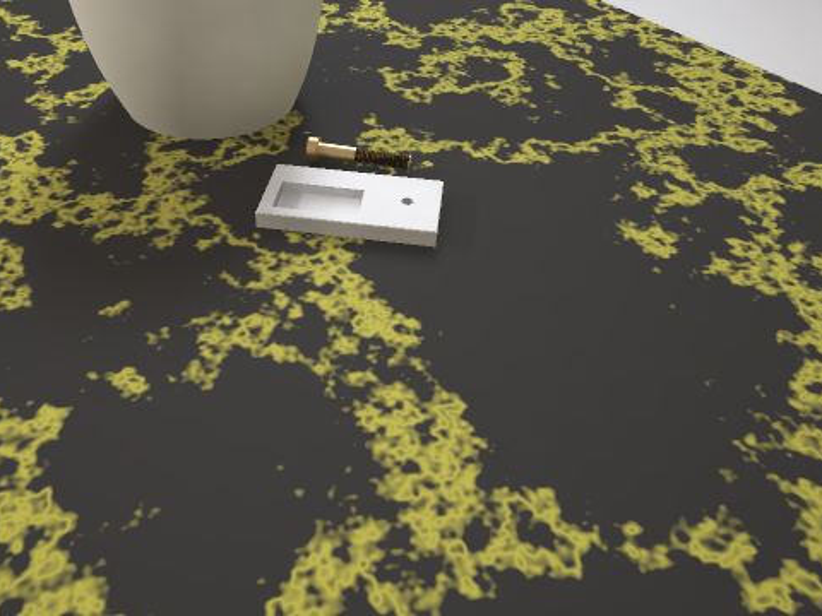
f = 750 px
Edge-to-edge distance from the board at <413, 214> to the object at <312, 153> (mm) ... 12
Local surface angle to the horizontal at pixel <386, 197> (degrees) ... 0
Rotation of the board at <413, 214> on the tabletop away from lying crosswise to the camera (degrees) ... 6
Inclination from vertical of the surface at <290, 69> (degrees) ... 15
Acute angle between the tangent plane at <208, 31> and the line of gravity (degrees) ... 7
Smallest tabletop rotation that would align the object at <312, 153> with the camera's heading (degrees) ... 84
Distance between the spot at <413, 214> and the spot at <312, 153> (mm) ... 71
